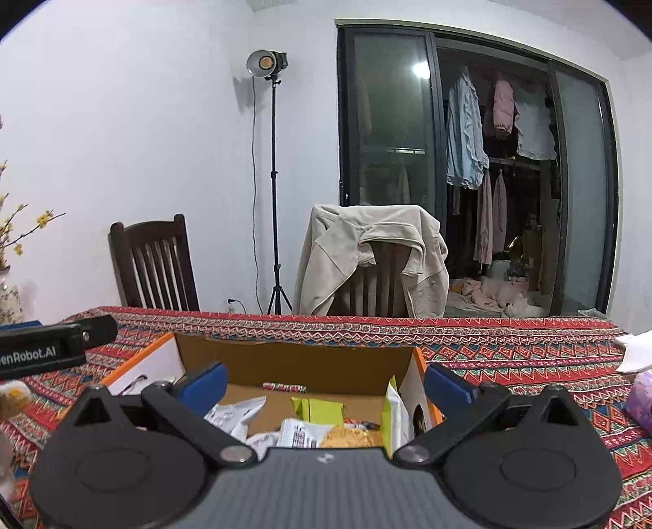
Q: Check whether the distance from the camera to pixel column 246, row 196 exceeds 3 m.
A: No.
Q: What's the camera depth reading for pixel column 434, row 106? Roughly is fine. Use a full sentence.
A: The camera sees pixel column 434, row 106 at a depth of 1.6 m.
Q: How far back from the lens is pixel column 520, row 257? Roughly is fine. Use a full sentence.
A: Along the camera's viewing axis, pixel column 520, row 257 is 3.3 m out.
